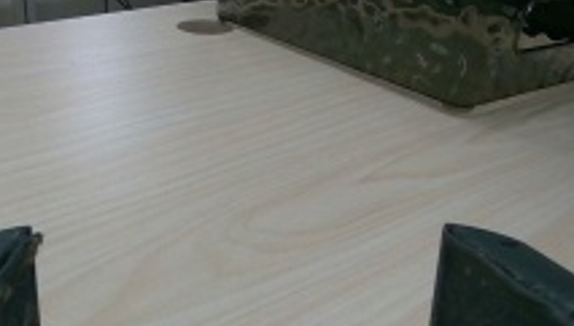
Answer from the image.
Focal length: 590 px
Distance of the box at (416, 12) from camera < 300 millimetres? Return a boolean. False
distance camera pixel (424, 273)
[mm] Depth: 231 millimetres.
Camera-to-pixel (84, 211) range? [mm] Pixel (84, 211) sits about 233 millimetres away.
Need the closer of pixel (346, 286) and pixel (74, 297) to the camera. Pixel (74, 297), I think.
